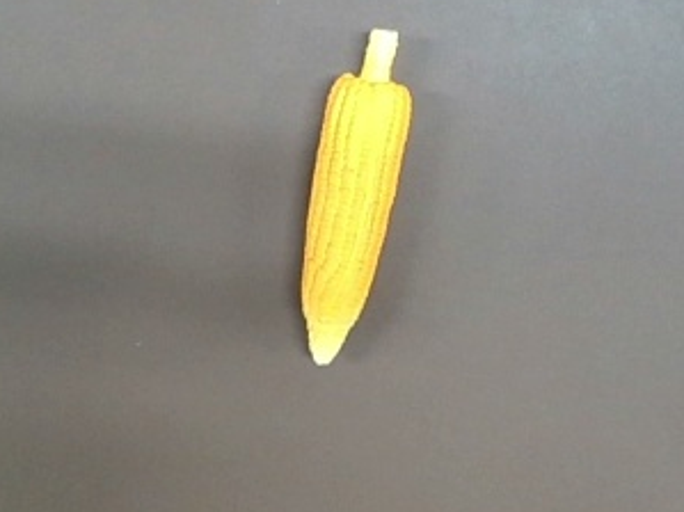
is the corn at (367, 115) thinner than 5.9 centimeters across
Yep.
